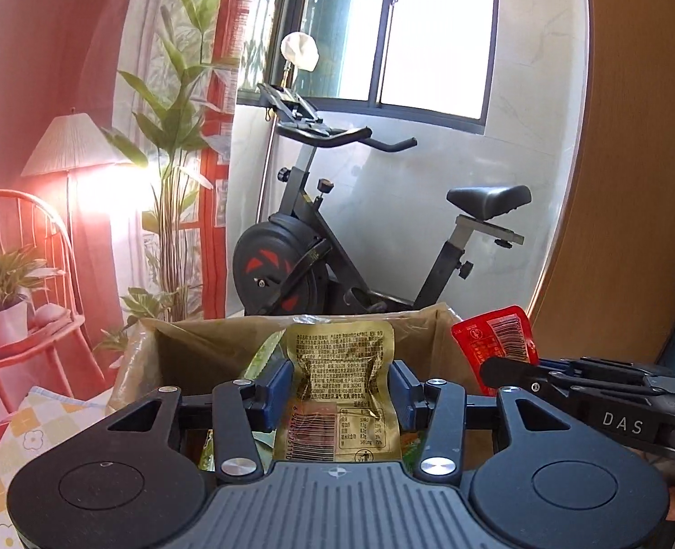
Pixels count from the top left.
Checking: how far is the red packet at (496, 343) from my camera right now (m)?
Its depth is about 0.179 m.
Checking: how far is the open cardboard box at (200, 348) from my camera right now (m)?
Its depth is about 0.273 m.
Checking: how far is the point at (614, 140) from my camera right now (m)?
Its depth is about 0.394 m.
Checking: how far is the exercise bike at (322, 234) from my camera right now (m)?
Its depth is about 1.165 m.
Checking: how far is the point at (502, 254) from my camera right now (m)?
Its depth is about 1.098 m.
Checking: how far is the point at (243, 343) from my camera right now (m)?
Its depth is about 0.282 m.
